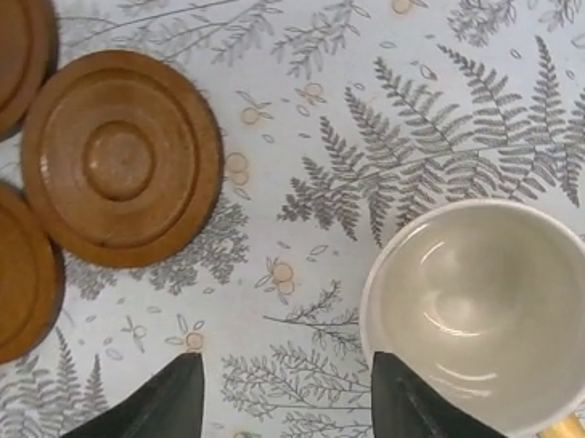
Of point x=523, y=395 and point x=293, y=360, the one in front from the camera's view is point x=523, y=395.
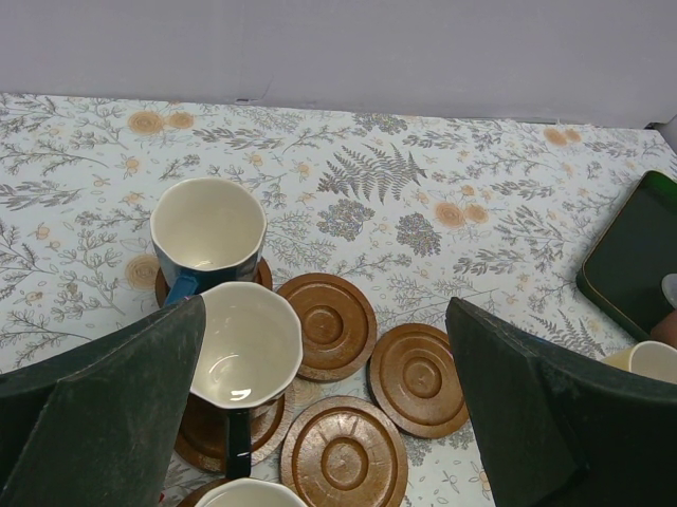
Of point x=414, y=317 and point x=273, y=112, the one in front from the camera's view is point x=414, y=317.
